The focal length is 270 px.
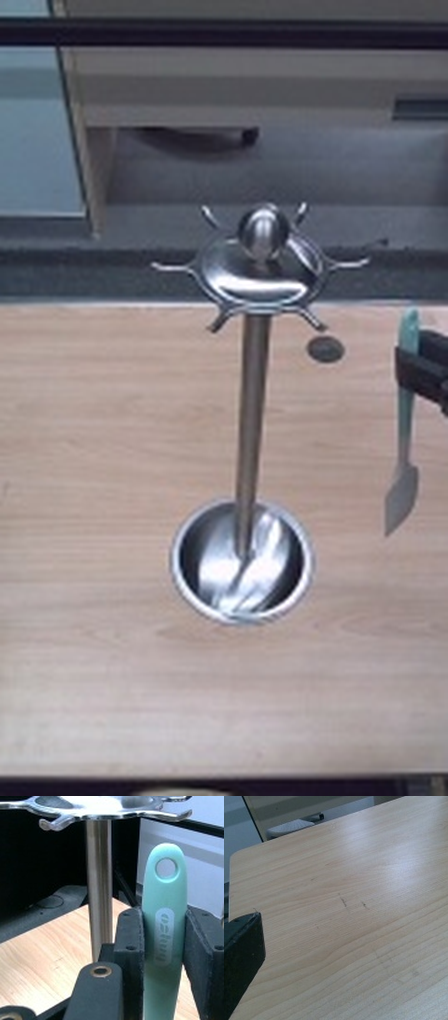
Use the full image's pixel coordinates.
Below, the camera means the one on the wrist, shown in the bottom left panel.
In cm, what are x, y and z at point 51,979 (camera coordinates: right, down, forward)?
(-12.3, 14.9, 57.0)

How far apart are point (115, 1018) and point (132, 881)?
174.7 cm

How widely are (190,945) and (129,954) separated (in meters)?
0.03

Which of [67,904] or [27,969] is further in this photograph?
[67,904]

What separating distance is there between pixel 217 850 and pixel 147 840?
51.8 cm

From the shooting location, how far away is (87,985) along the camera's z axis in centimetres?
6.5

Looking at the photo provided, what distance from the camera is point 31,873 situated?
1867 millimetres

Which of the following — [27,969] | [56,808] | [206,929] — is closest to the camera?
[206,929]

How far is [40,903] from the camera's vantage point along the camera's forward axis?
6.812ft

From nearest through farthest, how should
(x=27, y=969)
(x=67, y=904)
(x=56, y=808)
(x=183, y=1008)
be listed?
(x=56, y=808) → (x=183, y=1008) → (x=27, y=969) → (x=67, y=904)

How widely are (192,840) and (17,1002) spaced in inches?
54.28

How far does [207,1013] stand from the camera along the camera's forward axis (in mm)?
77

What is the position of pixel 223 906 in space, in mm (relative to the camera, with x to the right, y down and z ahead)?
(696, -8, 1597)

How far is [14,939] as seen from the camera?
69.0 cm

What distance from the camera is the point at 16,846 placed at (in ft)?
5.64

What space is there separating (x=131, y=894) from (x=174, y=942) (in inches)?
65.72

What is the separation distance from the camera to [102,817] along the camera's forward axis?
0.14m

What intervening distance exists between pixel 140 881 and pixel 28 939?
143.4 cm

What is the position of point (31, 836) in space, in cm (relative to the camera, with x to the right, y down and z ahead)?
(-50.7, -45.1, 176.0)

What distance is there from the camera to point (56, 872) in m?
2.01

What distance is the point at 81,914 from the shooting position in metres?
0.78

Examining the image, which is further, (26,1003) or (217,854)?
(217,854)

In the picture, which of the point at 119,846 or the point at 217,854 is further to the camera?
the point at 119,846
